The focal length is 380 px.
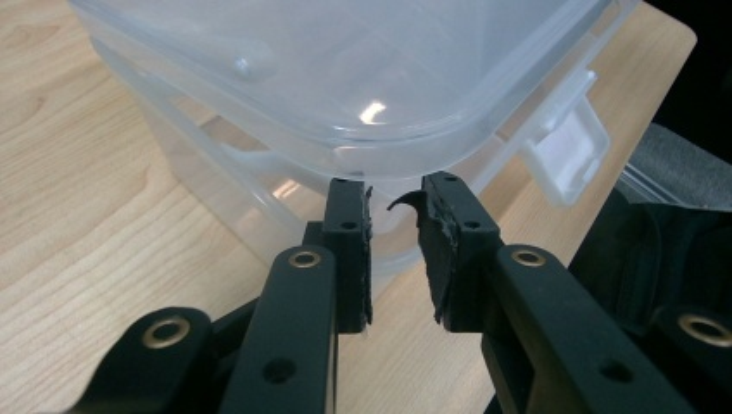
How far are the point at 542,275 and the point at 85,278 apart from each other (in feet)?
0.791

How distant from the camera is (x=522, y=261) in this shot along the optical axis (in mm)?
74

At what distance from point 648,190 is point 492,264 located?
4.658 feet

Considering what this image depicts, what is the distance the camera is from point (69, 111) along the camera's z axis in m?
0.262

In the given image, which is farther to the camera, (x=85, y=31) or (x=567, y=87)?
(x=85, y=31)

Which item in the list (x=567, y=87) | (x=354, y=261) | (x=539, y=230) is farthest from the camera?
(x=539, y=230)

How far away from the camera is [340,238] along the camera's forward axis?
8.4 centimetres

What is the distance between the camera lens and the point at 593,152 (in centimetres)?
23.2

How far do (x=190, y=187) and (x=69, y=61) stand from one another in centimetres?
15.3

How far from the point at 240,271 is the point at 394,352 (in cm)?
10.4

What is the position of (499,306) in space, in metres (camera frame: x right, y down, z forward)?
(0.027, 0.020, 0.074)

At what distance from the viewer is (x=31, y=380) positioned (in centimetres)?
18.5

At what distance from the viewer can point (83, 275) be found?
0.212 metres

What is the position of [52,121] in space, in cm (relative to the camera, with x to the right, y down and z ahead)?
(-21.6, -5.9, 25.6)

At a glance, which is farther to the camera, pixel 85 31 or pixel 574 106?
pixel 85 31

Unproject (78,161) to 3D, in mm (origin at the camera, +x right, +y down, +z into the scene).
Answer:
(-190, -30, 245)

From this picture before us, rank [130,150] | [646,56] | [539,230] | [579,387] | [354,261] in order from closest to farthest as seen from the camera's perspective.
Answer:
[579,387] < [354,261] < [130,150] < [539,230] < [646,56]

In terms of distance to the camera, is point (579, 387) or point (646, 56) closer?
point (579, 387)

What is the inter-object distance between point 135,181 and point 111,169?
0.019 meters

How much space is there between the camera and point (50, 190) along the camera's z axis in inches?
9.15

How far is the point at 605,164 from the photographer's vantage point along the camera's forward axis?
12.70 inches

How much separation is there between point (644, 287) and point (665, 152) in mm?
1328

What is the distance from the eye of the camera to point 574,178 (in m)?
0.222
